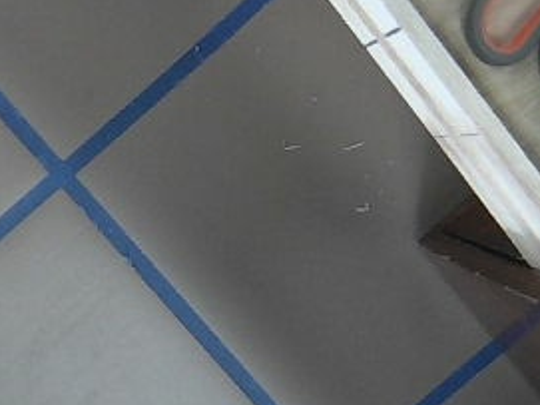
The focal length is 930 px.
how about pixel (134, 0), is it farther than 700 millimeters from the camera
no
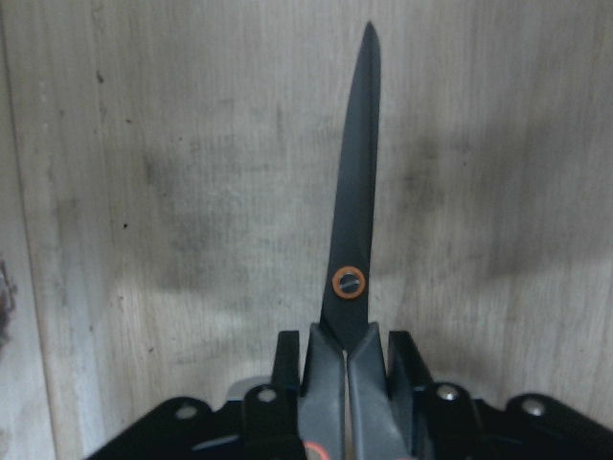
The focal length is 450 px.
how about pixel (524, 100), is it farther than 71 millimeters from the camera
yes
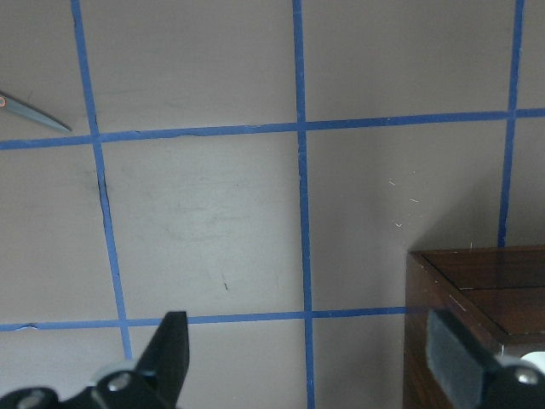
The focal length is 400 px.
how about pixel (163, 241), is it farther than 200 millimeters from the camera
yes
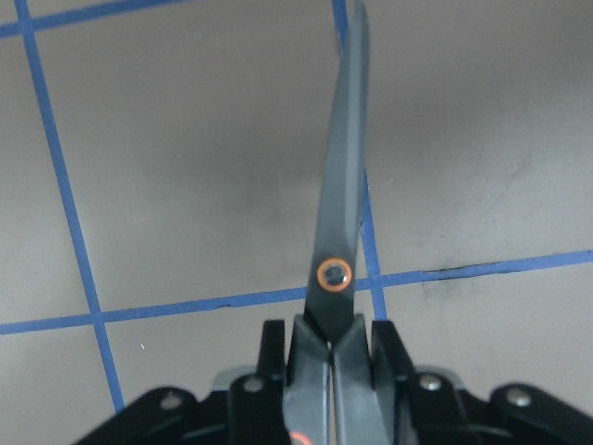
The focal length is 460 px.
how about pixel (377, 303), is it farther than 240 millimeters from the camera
yes
